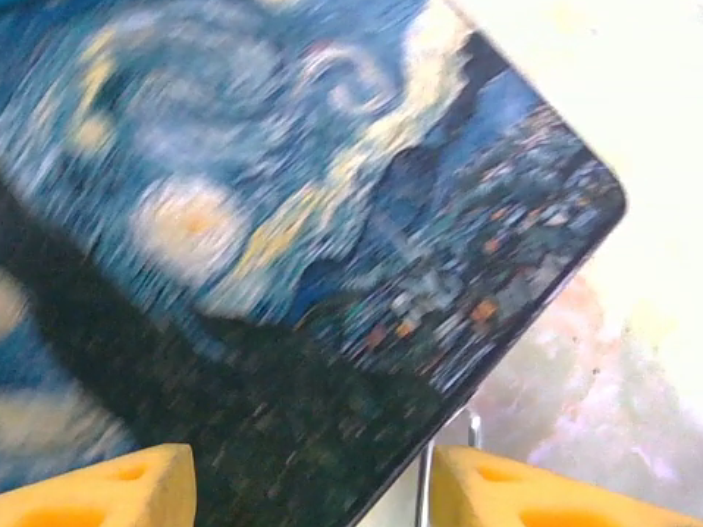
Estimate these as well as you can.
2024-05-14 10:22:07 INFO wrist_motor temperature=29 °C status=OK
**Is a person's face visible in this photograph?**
No, no person's face is visible.

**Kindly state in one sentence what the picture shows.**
The picture shows a flat object printed with a Starry Night style painting, viewed at an angle above two yellow-orange gripper fingers.

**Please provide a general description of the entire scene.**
A flat, dark-edged object with rounded corners, decorated with a swirling night-sky painting in the style of Van Gogh's The Starry Night, fills much of the view. It lies at an angle against a bright, pale background with faint mottled patches. Two yellow-orange gripper fingers appear along the bottom edge, with a shiny metallic item partly visible near one of them.

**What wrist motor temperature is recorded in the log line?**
29 °C

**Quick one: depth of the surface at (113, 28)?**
Approximately 17.6 centimetres

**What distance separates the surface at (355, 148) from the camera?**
Approximately 19.4 centimetres

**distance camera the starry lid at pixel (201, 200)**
Approximately 16.5 centimetres

